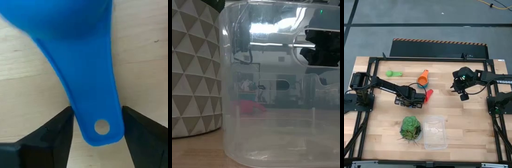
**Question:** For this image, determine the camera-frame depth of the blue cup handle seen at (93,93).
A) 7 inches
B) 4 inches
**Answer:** B

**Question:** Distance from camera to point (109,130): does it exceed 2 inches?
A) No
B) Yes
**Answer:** B

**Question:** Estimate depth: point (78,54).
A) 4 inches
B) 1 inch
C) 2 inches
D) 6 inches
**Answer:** A

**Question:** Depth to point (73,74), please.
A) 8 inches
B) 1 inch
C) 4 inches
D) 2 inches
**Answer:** C

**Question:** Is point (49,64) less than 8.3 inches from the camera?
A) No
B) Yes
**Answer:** B

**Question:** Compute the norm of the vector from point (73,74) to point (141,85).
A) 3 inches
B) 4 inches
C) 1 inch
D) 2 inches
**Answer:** D

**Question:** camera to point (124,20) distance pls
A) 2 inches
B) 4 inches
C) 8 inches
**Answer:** B

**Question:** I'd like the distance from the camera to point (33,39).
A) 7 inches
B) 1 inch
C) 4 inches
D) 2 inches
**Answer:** C

